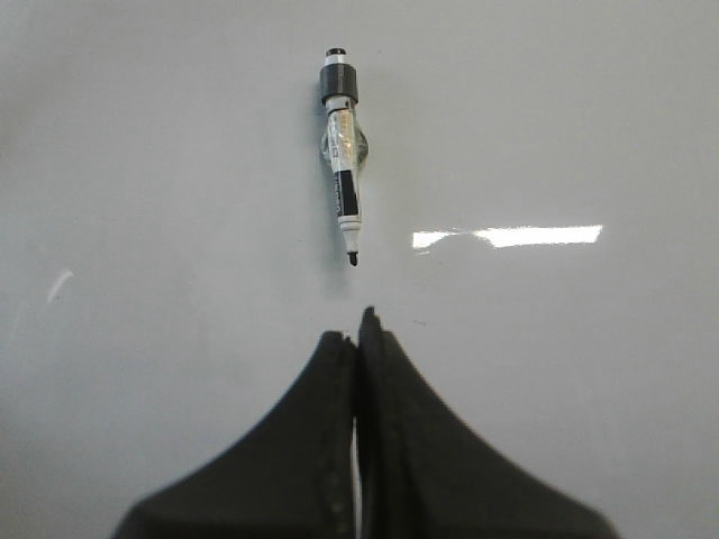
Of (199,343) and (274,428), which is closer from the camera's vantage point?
(274,428)

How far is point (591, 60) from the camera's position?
0.366m

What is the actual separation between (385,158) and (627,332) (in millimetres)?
189

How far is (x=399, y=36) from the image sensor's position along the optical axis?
0.373 meters

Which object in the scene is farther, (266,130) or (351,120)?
(266,130)

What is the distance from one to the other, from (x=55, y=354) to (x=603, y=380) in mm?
351

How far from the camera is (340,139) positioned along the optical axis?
33.9 centimetres

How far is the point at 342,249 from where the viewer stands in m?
0.360

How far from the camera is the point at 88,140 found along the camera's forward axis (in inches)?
14.67

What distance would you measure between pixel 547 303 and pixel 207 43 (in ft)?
0.935

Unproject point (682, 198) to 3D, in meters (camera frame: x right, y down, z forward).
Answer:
(0.206, -0.030, 0.355)

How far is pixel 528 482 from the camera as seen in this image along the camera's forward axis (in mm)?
67

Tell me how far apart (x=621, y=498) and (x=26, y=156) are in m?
0.442

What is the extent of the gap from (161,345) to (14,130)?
177 mm

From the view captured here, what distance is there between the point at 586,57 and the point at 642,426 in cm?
23.8

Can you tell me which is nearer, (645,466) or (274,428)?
(274,428)

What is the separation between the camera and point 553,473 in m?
0.345

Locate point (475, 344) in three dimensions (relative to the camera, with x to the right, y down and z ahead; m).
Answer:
(0.074, 0.064, 0.353)

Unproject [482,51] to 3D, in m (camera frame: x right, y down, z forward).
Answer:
(0.081, -0.129, 0.369)

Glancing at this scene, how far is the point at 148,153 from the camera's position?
0.371 meters

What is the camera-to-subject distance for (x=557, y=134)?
0.362m
